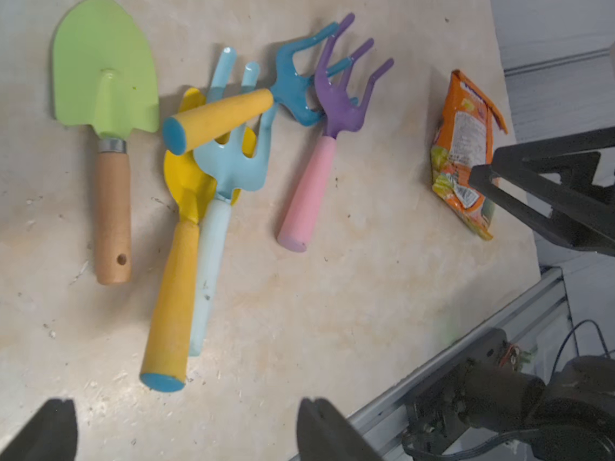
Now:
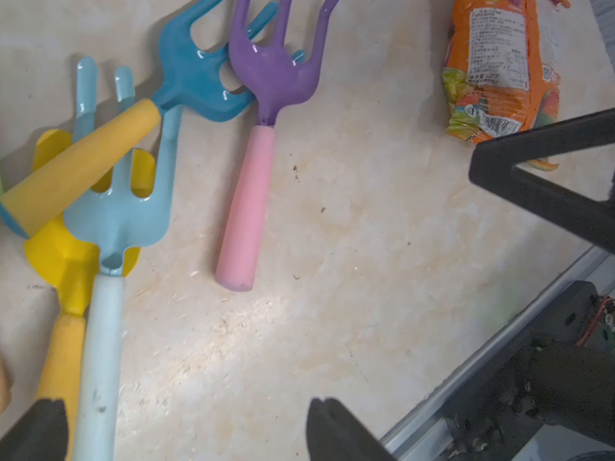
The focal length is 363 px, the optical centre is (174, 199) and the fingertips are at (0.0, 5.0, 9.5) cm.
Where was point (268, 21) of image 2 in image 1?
[342, 69]
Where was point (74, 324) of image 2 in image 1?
[195, 228]
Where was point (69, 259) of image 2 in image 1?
[185, 187]
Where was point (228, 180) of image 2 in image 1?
[295, 170]
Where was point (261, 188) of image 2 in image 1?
[323, 180]
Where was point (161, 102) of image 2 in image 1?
[273, 96]
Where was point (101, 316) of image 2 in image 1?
[214, 229]
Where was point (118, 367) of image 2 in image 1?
[220, 271]
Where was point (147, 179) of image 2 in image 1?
[250, 147]
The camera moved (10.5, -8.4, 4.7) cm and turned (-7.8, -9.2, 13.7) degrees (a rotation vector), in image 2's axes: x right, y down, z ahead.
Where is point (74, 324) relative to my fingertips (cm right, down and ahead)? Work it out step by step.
Match in image 1: (195, 228)
Lens distortion: small
Without the rotation = (195, 228) rotated by (7.8, 9.2, -13.7) degrees = (255, 166)
Parallax in x = 255 - 74 = 181 px
Pixels from centre = 255 - 174 = 81 px
Depth = (focal length × move right - pixels from centre × move ahead) / parallax = (363 × 10.5 - 81 × 4.7) / 181 = (3811.5 - 380.7) / 181 = 3430.8 / 181 = 19.0 cm
Right of the camera ≈ -5.3 cm
Down from the camera ≈ 6.1 cm
Offset = (right, down, depth) - fingertips = (-5.3, 6.1, 19.0) - (0.0, 5.0, 9.5) = (-5.3, 1.1, 9.5) cm
Would closing now pinch that exact spot? no
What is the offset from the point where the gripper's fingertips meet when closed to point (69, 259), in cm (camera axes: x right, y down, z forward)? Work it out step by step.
Match in image 1: (185, 187)
Lens distortion: small
Without the rotation = (185, 187) rotated by (7.8, 9.2, -13.7) degrees = (235, 127)
Parallax in x = 235 - 69 = 166 px
Pixels from centre = 235 - 174 = 61 px
Depth = (focal length × move right - pixels from centre × move ahead) / parallax = (363 × 10.5 - 61 × 4.7) / 166 = (3811.5 - 286.7) / 166 = 3524.8 / 166 = 21.2 cm
Right of the camera ≈ -6.1 cm
Down from the camera ≈ 3.3 cm
Offset = (right, down, depth) - fingertips = (-6.1, 3.3, 21.2) - (0.0, 5.0, 9.5) = (-6.1, -1.7, 11.7) cm
Would closing now pinch that exact spot? no
